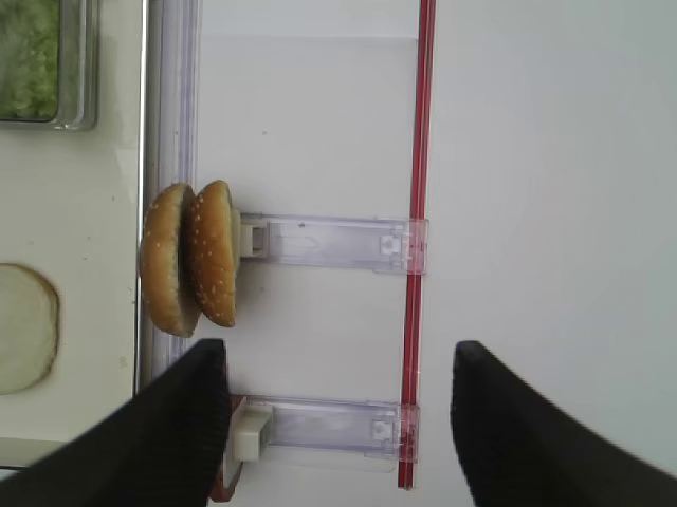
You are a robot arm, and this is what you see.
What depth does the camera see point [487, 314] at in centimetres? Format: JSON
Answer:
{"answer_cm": 35.7}
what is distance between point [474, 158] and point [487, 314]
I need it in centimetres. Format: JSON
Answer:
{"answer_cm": 10.8}
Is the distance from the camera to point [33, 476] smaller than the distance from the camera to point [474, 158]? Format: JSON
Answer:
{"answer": true}
